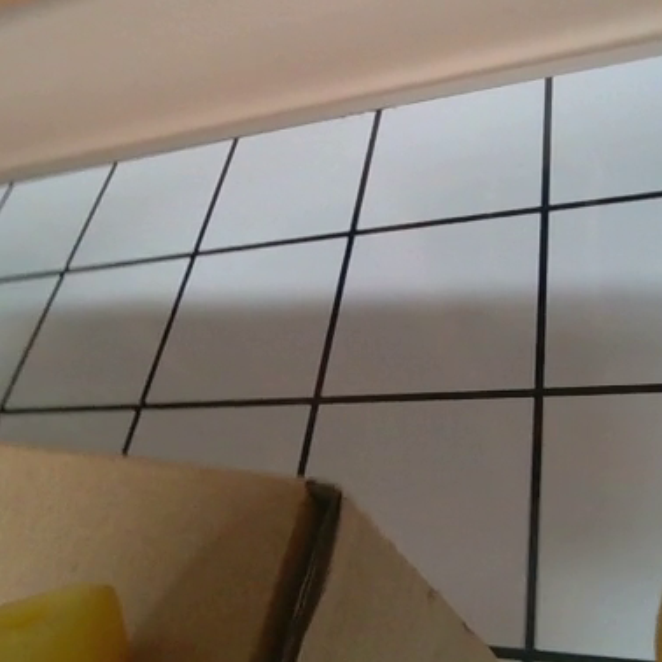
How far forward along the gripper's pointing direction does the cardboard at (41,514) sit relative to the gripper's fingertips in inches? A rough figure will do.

1

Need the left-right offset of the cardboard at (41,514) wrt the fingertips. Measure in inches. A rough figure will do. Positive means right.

-2

